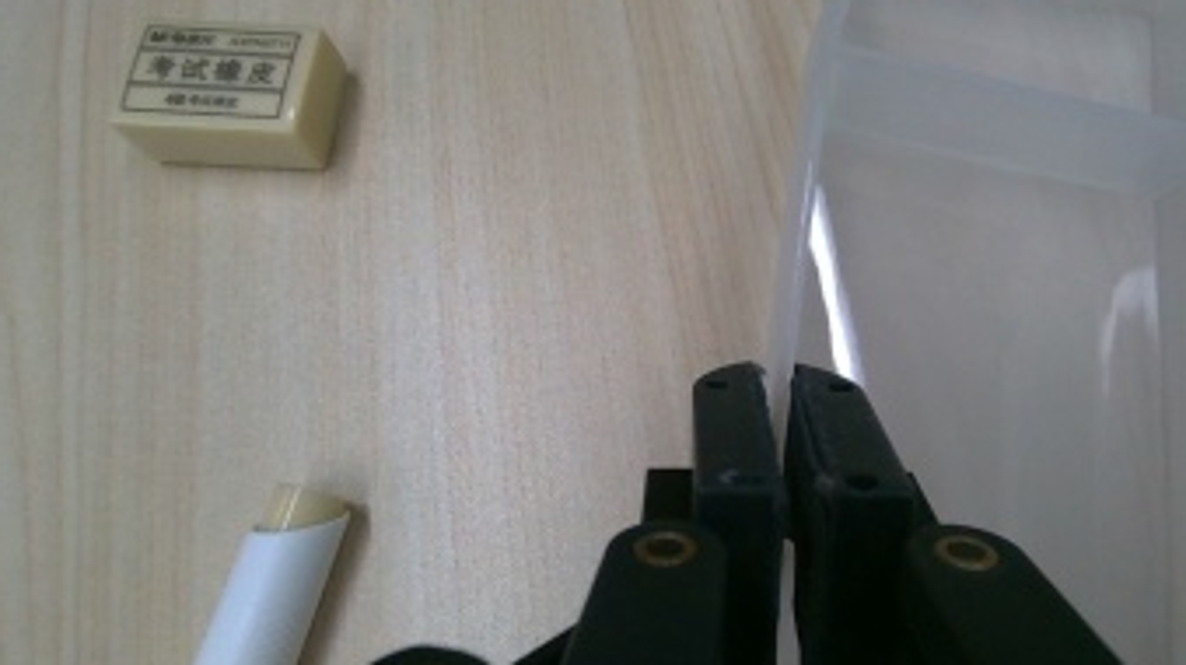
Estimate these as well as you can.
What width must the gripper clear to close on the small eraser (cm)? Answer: Looks like 2.4 cm.
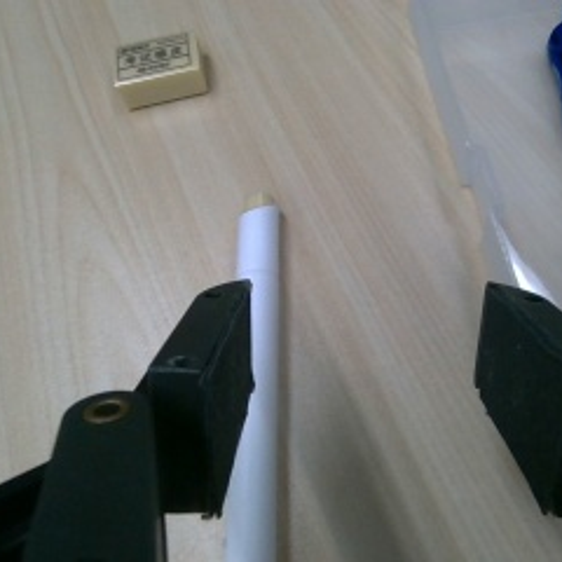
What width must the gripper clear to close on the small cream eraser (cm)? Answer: Looks like 2.3 cm.
